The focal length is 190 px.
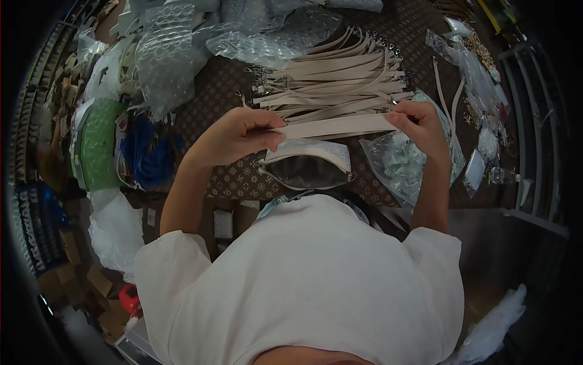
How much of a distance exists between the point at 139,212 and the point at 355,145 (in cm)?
98.2

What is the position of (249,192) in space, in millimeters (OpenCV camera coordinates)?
(-131, 28, 576)

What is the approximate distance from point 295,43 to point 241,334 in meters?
0.635

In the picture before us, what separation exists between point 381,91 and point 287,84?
0.932 feet

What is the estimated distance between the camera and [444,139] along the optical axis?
0.198 meters

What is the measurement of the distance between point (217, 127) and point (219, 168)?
1.326ft

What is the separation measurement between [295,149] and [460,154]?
0.574 meters

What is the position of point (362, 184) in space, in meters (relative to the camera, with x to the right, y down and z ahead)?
(0.216, 0.003, 0.535)

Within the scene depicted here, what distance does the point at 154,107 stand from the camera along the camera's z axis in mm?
466

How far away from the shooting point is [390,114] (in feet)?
0.679

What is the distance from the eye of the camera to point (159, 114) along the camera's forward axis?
496 millimetres

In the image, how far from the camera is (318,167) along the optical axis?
41.9 centimetres

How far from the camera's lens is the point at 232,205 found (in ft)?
4.416

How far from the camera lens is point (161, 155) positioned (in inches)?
22.69

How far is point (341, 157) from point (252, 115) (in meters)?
0.275

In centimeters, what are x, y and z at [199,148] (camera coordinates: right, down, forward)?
(-11.5, -4.3, 21.0)

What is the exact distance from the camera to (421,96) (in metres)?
0.440

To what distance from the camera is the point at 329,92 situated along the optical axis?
47.3 centimetres
